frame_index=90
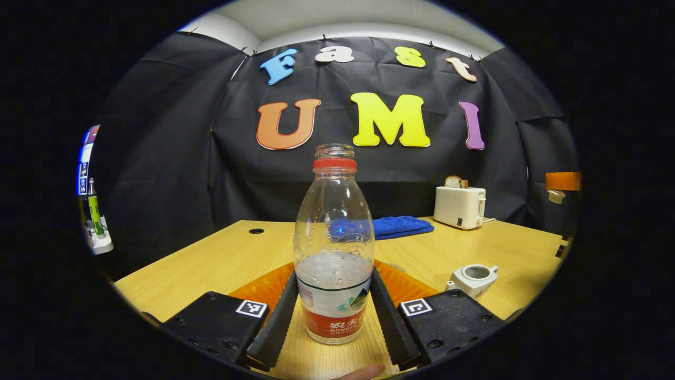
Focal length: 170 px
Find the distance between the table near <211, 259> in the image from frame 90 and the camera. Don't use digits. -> Ten inches
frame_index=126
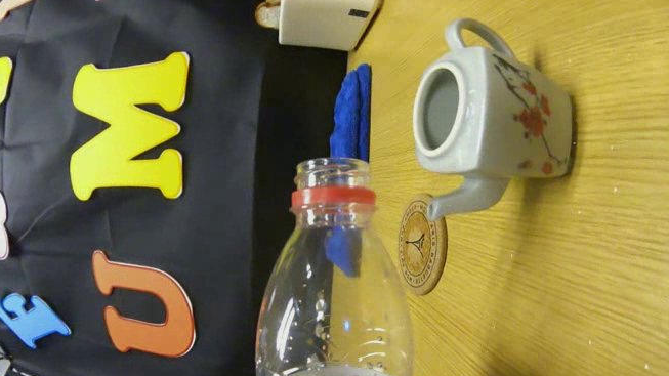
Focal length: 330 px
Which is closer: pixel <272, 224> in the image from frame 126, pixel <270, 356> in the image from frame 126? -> Pixel <270, 356> in the image from frame 126
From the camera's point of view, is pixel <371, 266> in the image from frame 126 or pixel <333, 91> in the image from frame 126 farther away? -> Pixel <333, 91> in the image from frame 126
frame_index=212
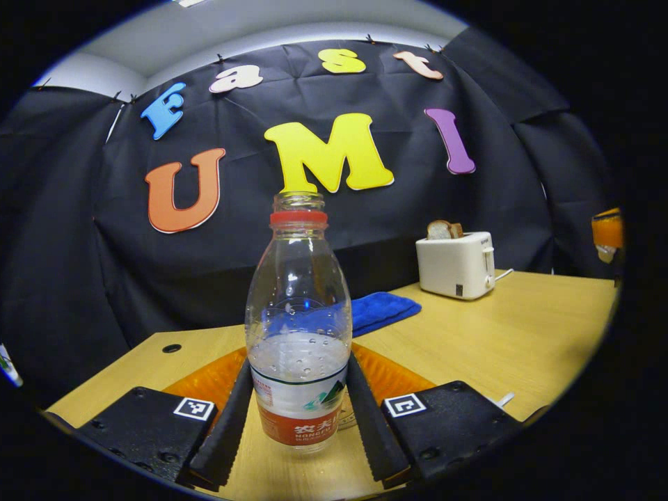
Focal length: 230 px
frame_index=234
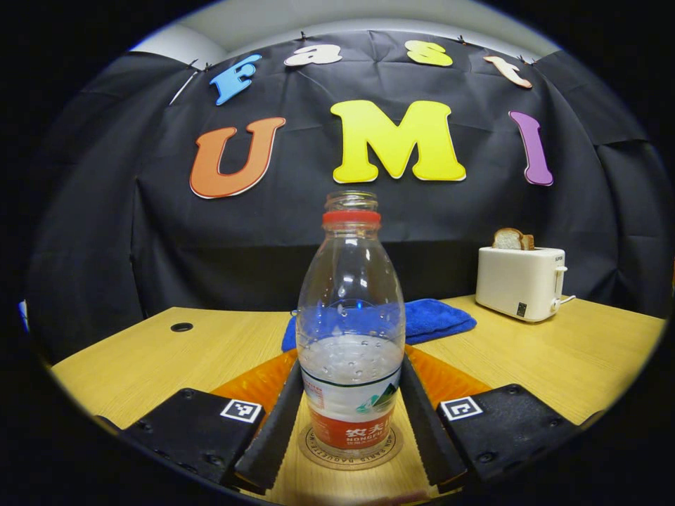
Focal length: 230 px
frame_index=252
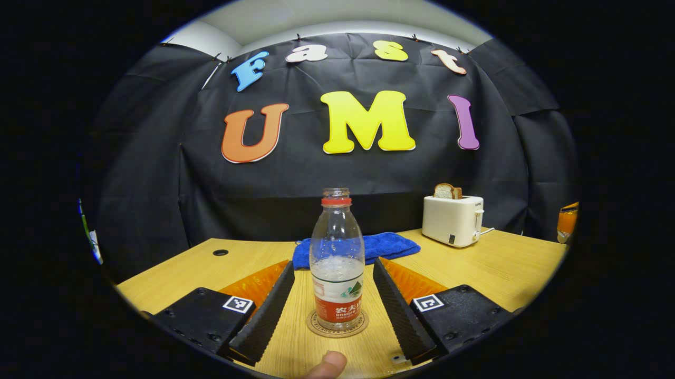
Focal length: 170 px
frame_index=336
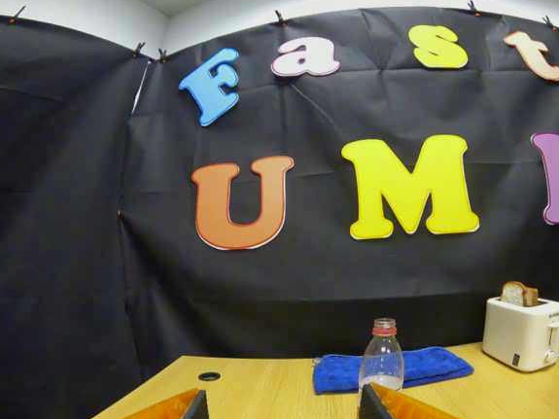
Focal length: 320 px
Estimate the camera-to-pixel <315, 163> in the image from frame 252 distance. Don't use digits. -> Twenty-one inches
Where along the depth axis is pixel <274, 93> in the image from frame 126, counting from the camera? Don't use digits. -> Twenty-four inches
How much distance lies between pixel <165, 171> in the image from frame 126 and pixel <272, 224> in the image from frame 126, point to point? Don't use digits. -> Ten inches
